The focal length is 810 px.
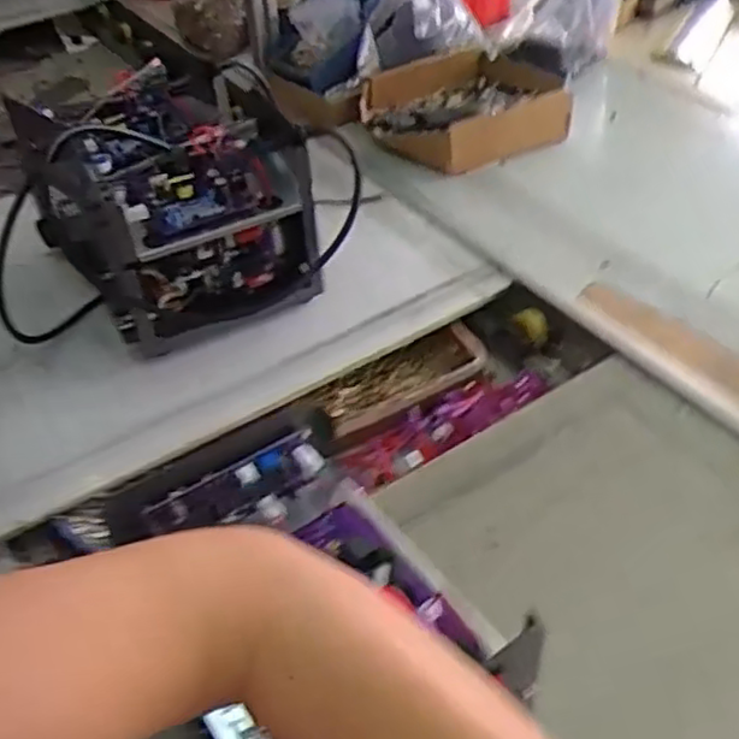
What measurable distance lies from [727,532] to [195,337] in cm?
53.4

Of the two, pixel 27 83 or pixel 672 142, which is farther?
pixel 27 83

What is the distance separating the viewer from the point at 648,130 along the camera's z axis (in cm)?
128.2

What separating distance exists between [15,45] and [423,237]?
131.9 centimetres

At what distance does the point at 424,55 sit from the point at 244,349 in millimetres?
676

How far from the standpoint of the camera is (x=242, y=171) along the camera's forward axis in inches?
33.64

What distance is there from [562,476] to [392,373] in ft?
0.795

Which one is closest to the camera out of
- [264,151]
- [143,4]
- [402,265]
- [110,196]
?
[110,196]

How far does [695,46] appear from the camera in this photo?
1688 mm

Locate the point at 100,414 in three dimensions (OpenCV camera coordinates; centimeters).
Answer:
(-26.2, 4.4, 78.8)

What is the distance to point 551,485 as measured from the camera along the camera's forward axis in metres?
0.693

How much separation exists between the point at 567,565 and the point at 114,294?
1.696ft

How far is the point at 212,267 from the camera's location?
0.843 metres

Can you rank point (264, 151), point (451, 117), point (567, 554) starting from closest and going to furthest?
point (567, 554)
point (264, 151)
point (451, 117)

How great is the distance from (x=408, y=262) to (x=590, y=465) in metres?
0.372

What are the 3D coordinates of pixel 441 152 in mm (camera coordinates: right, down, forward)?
(99, -300, 1120)

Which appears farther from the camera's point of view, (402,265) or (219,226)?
(402,265)

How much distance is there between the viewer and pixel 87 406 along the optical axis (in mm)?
803

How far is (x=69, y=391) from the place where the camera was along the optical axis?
32.87 inches

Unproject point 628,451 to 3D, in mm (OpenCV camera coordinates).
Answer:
(229, 73, 710)

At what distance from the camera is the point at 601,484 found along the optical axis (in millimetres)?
686

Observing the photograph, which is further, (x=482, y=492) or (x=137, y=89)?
(x=137, y=89)

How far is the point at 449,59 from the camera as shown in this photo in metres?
1.243
